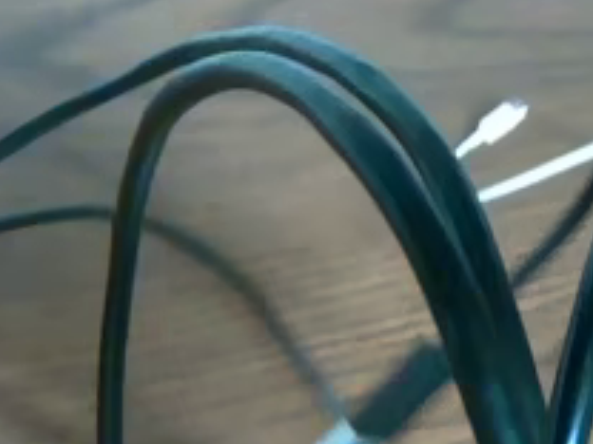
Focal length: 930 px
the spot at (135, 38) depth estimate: 45 centimetres
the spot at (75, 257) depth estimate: 39 centimetres
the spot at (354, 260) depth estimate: 41 centimetres
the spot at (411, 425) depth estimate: 38 centimetres
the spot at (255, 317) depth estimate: 39 centimetres
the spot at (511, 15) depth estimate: 50 centimetres
